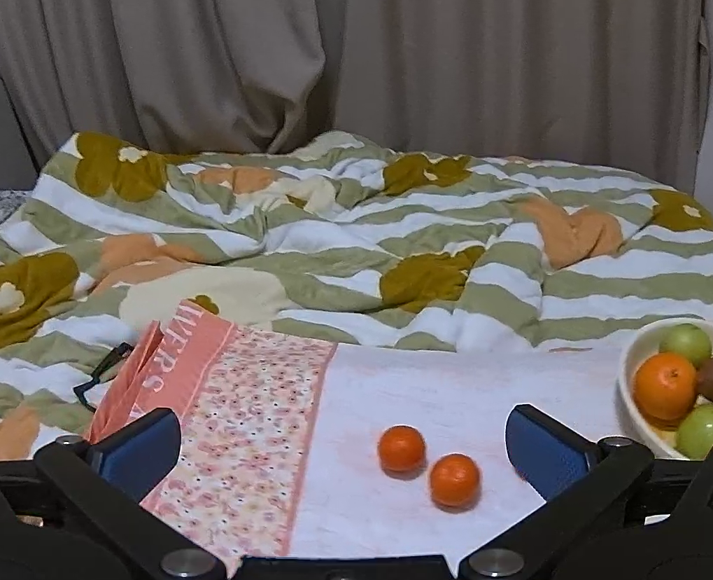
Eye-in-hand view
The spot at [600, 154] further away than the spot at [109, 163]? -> yes
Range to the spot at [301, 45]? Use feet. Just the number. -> 4.1
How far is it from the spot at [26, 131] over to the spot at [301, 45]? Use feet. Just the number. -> 3.2
